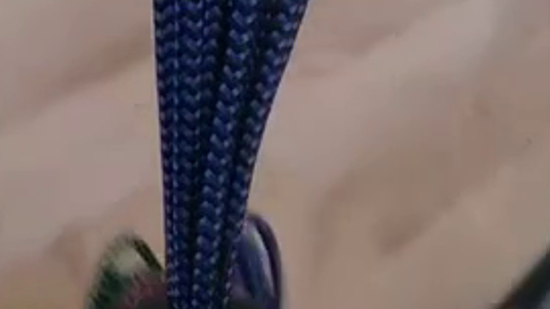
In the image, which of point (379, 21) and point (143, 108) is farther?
point (379, 21)

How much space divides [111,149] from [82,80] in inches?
1.24

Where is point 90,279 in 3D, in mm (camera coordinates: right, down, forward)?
(-71, 48, 244)

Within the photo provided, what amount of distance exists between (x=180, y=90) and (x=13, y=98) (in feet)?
0.60

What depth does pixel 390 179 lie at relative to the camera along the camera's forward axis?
357 millimetres

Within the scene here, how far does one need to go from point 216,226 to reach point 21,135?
18.1cm

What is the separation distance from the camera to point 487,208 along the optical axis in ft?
1.30

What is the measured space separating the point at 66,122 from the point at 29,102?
0.02m

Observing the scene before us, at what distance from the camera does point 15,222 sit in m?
0.23

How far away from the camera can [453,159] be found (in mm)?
390

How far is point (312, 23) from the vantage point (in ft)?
1.18

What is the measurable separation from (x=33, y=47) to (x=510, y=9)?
325 mm

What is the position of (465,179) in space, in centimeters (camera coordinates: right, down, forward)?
(10.2, 1.5, 39.2)

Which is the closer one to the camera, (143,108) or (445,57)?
(143,108)

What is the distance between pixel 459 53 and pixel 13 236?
292mm

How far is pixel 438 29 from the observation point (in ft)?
1.38

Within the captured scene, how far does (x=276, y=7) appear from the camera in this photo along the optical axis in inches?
3.45

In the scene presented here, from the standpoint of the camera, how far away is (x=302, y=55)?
34.6cm

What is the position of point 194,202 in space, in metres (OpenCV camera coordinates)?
(-0.011, 0.006, 0.089)

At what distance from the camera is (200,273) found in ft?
0.29
